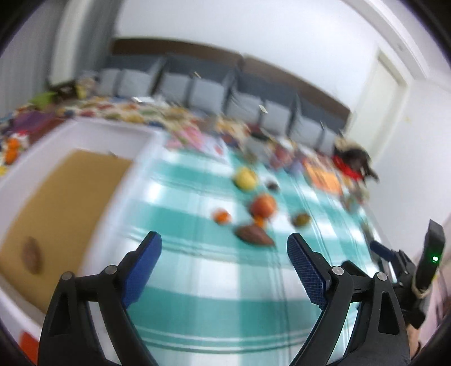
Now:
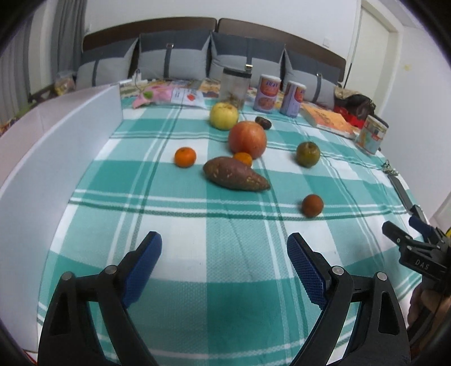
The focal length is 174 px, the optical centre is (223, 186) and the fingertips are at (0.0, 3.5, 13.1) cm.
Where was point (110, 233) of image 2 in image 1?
[174, 269]
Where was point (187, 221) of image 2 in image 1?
[225, 264]
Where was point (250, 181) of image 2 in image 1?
[265, 241]
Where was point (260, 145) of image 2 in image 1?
[270, 212]
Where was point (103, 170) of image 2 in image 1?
[156, 214]
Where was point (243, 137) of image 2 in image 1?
[260, 205]
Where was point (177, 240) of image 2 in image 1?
[219, 277]
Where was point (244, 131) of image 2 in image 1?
[261, 201]
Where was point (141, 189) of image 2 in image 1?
[190, 236]
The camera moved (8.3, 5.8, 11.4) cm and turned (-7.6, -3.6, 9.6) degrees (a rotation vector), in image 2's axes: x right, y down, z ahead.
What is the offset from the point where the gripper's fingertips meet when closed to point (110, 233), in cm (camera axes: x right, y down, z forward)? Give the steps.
Match in image 1: (174, 269)
Lens distortion: too large to triangulate
Estimated depth ≈ 16.3 cm
Right of the camera ≈ -12.8 cm
Down from the camera ≈ 5.4 cm
Offset = (right, down, depth) - fingertips = (-12.8, 5.4, 16.3) - (0.0, 3.5, 13.1) = (-12.8, 1.9, 3.2) cm
If I closed now, would that point be between the fingertips? no
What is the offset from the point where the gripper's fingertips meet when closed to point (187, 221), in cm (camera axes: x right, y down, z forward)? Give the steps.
Match in image 1: (225, 264)
Lens distortion: small
Corrected for the turn = (225, 264) rotated by (7.6, 3.6, -9.6) degrees = (246, 236)
Shift in x = 246 - 187 = 59 px
Pixels from centre = 246 - 223 = 23 px
Depth = (focal length * move right - pixels from centre * move ahead) / shift = (174 * 8.3 - 23 * 11.4) / 59 = (1444.2 - 262.2) / 59 = 1182 / 59 = 20.0 cm
Right of the camera = (x - centre x) * depth / focal length = (187 - 223) * 20.0 / 174 = -4.1 cm
Down from the camera = (y - centre y) * depth / focal length = (221 - 186) * 20.0 / 174 = 4.0 cm
Offset = (right, down, depth) - fingertips = (-4.1, 4.0, 20.0) - (0.0, 3.5, 13.1) = (-4.1, 0.5, 6.9) cm
If I closed now, would that point be between the fingertips? no
